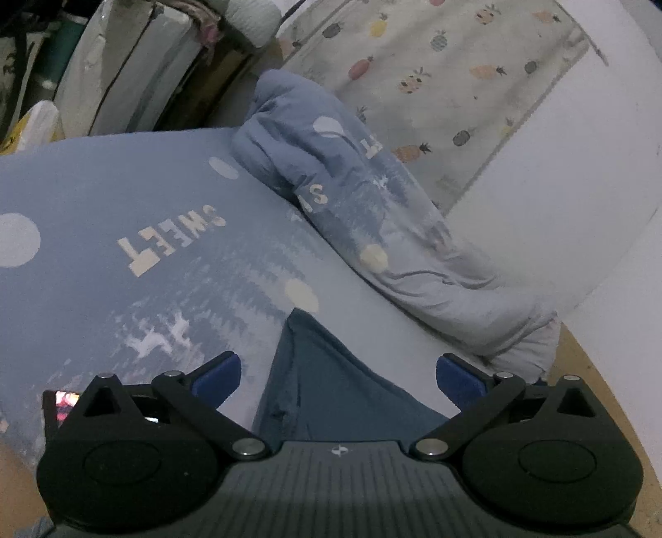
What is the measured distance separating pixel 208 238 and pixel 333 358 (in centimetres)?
27.9

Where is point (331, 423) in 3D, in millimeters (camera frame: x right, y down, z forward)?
(-11, 179, 376)

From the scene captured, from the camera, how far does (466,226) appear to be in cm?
134.4

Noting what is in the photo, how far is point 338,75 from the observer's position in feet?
3.672

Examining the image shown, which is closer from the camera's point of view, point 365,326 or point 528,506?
point 528,506

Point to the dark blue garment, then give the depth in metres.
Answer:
(331, 385), 0.431 metres

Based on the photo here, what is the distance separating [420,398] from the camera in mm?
576

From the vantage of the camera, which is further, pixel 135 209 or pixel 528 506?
pixel 135 209

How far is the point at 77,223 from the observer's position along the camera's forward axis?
28.0cm

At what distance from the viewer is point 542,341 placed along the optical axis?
39.04 inches

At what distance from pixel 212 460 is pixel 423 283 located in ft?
2.695

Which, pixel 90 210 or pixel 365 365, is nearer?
pixel 90 210

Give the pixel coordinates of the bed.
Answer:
(104, 198)

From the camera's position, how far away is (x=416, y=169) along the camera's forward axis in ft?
4.158

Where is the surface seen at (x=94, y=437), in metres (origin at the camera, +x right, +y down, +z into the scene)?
(-0.058, 0.036, 0.049)

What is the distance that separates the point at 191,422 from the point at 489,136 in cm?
147.6

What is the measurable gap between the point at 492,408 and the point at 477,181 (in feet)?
4.626

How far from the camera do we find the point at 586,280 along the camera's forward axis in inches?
53.16

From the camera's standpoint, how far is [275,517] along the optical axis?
41 millimetres
